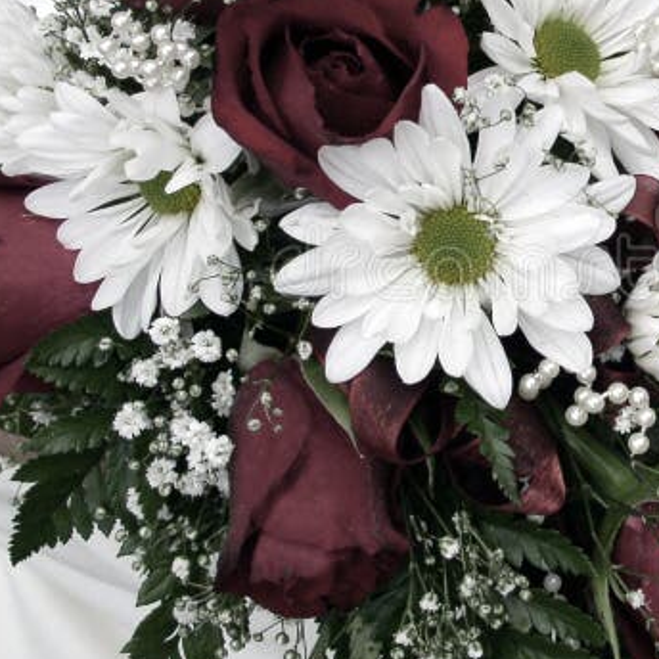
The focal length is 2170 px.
Operator: How wide must the gripper open to fit around the white daisy at (456, 251)? Round it. Reply in plain English.
Robot: My estimate is 0.07 m.
Operator: How far off is the white daisy at (456, 251) from whoever took this picture? Round it. Reply in plain English.
Robot: 0.44 m from the camera.
